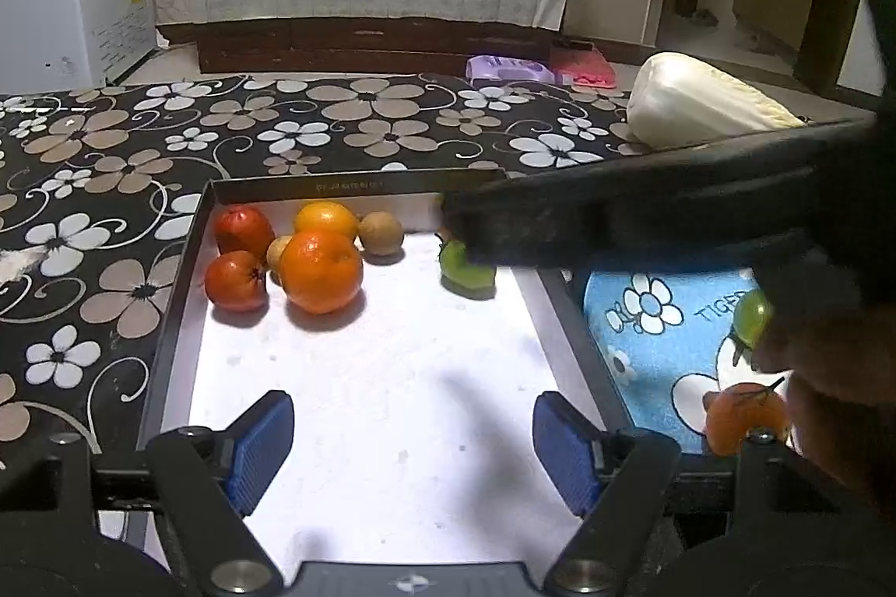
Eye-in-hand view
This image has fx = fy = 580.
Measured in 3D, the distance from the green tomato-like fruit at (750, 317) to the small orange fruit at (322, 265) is 22 centimetres.
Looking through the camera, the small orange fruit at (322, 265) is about 27 centimetres away.
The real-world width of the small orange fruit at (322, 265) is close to 4 centimetres.
